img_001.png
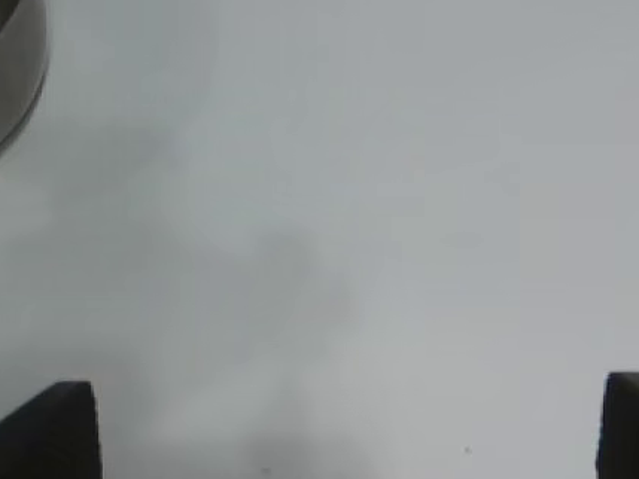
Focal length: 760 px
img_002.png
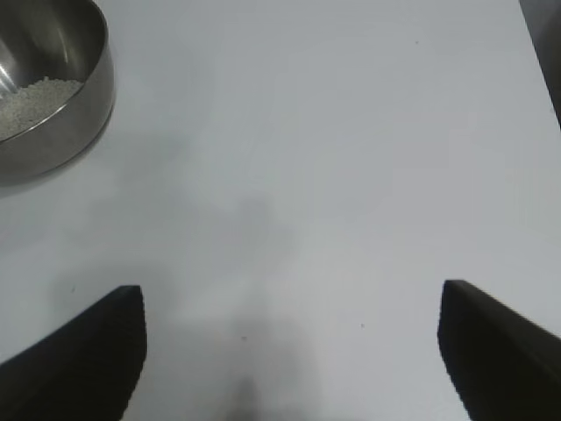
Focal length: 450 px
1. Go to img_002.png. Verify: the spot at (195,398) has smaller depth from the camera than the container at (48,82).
Yep
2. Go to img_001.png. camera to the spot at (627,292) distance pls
34.9 centimeters, roughly.
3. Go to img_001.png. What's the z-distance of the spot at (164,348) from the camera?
Close to 33.9 centimeters.
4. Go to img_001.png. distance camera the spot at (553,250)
About 36.1 centimeters.
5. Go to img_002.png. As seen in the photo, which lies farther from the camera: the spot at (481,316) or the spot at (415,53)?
That would be the spot at (415,53).
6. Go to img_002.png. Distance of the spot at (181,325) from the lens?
Maybe 31.4 centimeters.
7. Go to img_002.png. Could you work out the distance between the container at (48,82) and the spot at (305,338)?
32.4 centimeters
